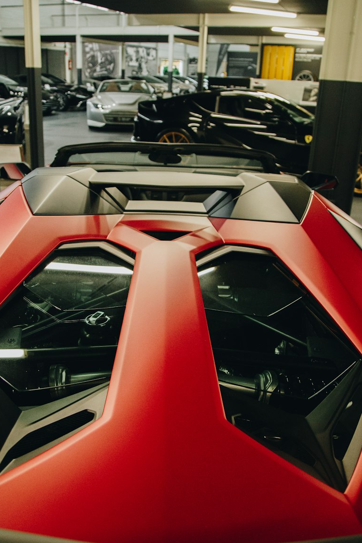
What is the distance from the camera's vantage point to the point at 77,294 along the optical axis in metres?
1.70

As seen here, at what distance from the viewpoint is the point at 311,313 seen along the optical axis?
154 cm

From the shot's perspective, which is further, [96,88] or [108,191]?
[96,88]

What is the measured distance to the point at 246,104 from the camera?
7.22 m

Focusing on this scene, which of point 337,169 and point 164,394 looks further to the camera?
point 337,169

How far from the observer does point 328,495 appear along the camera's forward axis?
2.92ft

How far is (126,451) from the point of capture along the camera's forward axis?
2.87 feet

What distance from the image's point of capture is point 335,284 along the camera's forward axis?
4.01ft

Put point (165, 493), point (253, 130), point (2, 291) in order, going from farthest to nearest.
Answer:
point (253, 130) → point (2, 291) → point (165, 493)

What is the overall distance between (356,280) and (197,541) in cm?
75

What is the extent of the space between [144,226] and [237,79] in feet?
51.7

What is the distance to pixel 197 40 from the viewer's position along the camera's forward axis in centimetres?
2575

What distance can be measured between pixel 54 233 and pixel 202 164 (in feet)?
3.14

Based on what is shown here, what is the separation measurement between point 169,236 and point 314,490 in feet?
2.50

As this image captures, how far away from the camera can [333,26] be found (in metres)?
4.90

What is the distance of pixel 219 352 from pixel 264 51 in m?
17.9

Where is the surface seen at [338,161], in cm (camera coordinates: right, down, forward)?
(170, -119, 520)

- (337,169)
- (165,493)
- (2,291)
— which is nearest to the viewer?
(165,493)

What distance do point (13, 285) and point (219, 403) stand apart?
0.59 m

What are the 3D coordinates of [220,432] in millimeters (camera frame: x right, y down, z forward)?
(72, 296, 900)

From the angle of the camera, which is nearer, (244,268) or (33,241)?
(33,241)

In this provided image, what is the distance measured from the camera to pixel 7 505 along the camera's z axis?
85cm

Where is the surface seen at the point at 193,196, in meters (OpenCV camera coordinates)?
(0.06, -0.35, 2.22)
